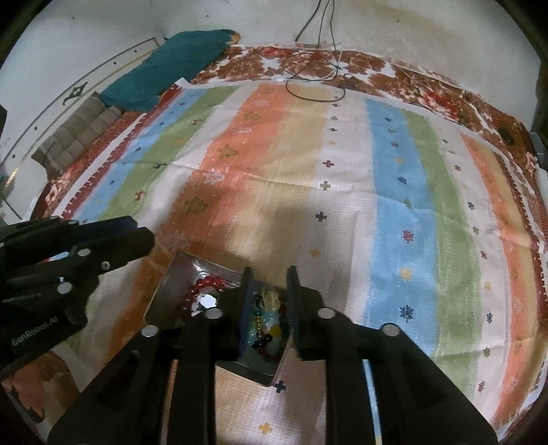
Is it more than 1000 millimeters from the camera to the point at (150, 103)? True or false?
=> False
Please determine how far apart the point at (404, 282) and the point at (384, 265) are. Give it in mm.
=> 38
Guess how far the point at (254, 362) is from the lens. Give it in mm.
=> 195
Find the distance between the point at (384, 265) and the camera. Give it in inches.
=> 9.7
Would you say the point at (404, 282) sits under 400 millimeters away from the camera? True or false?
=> True
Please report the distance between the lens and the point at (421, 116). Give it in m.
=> 0.454
